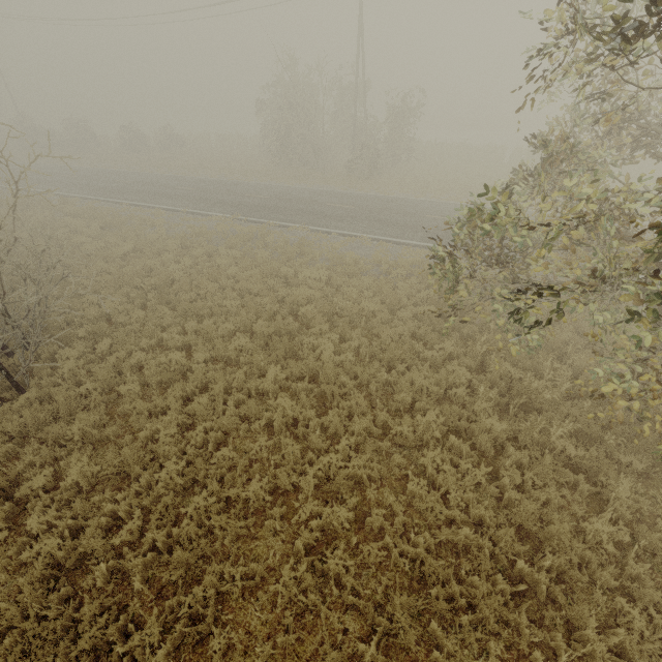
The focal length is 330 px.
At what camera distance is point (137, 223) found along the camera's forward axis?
1764 centimetres

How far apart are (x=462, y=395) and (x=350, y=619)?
4.98 m

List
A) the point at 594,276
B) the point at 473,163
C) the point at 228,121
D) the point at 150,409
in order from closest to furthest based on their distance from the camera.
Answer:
1. the point at 594,276
2. the point at 150,409
3. the point at 473,163
4. the point at 228,121

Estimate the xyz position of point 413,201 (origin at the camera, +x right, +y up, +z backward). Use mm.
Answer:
(5062, 7991, -20375)

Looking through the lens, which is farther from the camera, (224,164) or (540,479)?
(224,164)

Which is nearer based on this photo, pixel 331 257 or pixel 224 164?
pixel 331 257

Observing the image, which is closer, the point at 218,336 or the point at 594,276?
the point at 594,276

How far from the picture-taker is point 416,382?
791 cm

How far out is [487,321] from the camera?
22.9 feet

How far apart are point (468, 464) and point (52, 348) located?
11.2 metres

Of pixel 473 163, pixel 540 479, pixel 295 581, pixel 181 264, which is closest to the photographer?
pixel 295 581

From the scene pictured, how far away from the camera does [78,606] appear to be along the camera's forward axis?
497 cm

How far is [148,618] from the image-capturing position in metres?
4.63

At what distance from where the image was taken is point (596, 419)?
7281 mm

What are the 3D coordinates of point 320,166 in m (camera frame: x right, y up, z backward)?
(-0.87, 13.20, -26.48)

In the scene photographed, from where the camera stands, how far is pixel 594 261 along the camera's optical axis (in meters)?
5.99

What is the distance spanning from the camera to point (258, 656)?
452cm

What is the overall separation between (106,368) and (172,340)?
5.66 feet

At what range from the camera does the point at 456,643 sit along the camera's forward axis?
15.1 ft

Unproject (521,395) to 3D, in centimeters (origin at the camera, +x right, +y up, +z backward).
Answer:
(425, -144, -736)
